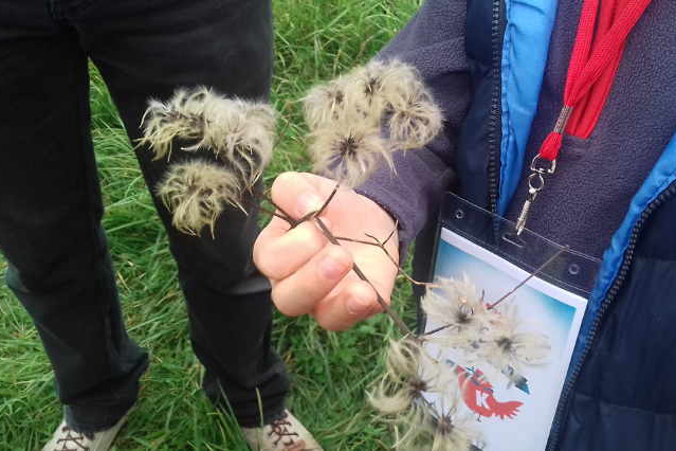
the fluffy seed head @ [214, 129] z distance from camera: 37.5 centimeters.
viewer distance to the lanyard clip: 49.6 centimeters.
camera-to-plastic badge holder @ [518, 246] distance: 51.0 centimeters.
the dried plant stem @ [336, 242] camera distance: 39.9 centimeters.
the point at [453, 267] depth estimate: 54.4 centimeters.
